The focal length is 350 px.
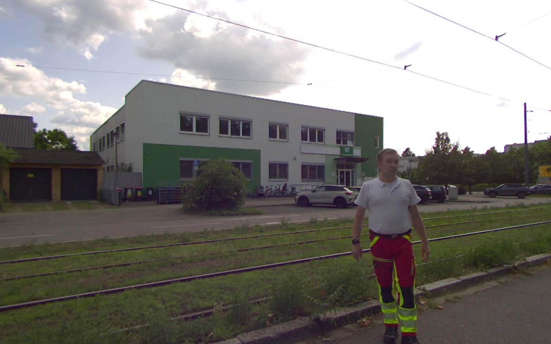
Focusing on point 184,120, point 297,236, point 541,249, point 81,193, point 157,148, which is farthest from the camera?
point 184,120

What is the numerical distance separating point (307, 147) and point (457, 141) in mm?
21688

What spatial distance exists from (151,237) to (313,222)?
206 inches

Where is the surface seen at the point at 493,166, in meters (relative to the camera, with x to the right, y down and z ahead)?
(33.04, -0.73, 53.92)

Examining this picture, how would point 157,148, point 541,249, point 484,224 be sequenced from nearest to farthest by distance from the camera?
point 541,249 < point 484,224 < point 157,148

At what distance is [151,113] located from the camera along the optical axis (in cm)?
2792

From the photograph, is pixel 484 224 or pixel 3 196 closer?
pixel 484 224

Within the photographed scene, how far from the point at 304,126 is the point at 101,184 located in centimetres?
2056

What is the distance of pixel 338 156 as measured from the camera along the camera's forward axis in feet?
129

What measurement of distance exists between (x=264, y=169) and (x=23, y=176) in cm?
1934

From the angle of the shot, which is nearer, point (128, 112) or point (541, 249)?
point (541, 249)

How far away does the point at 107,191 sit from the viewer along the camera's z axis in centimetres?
2389

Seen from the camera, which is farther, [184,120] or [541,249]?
[184,120]

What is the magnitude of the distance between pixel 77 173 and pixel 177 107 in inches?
360

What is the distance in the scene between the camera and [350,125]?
41.2 metres

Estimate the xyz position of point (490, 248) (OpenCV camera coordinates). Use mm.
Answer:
(3631, 1247, 5999)

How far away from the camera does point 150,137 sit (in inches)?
1097

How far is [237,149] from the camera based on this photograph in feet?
107

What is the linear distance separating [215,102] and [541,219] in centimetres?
2498

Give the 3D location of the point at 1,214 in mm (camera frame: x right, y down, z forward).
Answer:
(-13181, 1962, 16521)

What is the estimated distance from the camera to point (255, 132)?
110 feet

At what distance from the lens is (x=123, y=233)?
10.3 meters

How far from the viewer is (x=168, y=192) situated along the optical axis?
24476 mm
